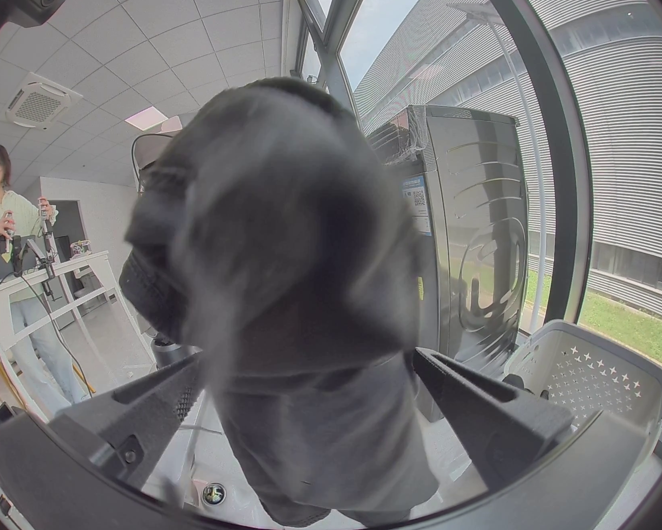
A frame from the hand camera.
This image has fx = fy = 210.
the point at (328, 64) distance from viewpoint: 146.2 centimetres
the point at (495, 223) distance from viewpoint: 42.4 centimetres
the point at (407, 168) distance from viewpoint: 37.9 centimetres
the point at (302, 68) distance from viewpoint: 240.1 centimetres
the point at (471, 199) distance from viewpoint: 38.5 centimetres
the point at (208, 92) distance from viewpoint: 251.7 centimetres
